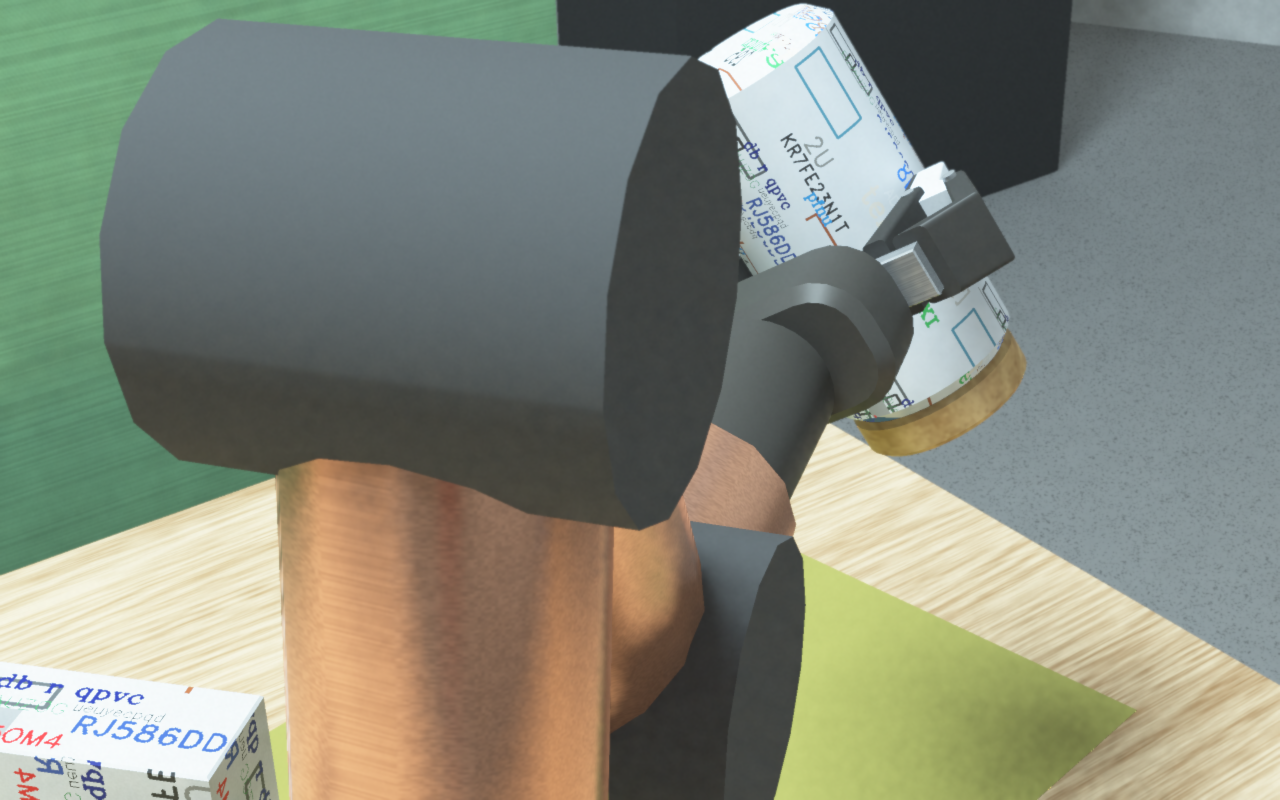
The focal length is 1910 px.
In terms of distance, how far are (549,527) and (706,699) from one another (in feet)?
0.393

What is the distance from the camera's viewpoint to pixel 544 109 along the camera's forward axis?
28.6cm

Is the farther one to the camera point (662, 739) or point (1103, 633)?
point (1103, 633)

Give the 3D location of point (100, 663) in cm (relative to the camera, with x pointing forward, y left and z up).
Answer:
(86.3, 24.4, -11.9)

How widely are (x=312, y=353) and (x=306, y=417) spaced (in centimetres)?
1.3

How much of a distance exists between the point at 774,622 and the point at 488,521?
0.158 m

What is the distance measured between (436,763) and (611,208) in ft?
0.343

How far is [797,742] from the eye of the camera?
0.801 metres

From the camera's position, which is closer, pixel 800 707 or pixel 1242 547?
pixel 800 707

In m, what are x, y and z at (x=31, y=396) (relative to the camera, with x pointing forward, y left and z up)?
(1.048, 0.335, 0.002)

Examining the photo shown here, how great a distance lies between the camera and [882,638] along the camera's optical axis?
864mm

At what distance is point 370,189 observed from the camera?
0.285 metres

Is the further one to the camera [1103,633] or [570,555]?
[1103,633]

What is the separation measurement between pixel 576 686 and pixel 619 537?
40 millimetres

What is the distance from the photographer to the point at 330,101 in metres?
0.294

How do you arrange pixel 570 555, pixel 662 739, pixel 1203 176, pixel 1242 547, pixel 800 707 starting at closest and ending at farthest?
1. pixel 570 555
2. pixel 662 739
3. pixel 800 707
4. pixel 1242 547
5. pixel 1203 176

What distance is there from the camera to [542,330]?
10.91 inches

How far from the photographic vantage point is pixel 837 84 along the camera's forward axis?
615 mm

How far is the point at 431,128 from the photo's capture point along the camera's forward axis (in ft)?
0.943

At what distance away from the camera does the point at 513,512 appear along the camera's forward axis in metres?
0.309

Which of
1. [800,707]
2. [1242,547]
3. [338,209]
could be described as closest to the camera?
[338,209]

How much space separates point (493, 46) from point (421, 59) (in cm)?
1.2

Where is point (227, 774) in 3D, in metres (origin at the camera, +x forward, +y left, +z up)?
(0.517, 0.112, -0.102)
